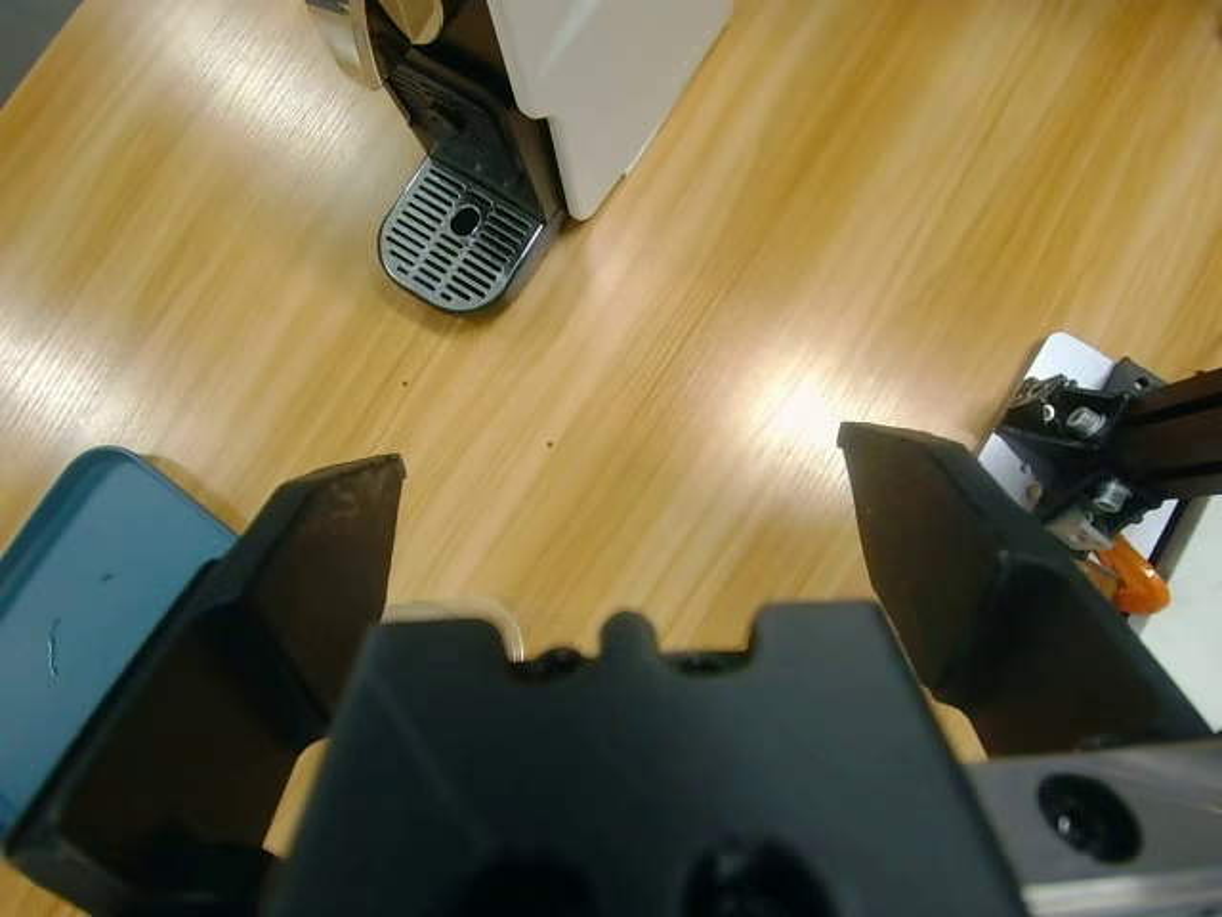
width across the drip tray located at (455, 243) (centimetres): 8.6
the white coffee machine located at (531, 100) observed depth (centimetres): 23.5
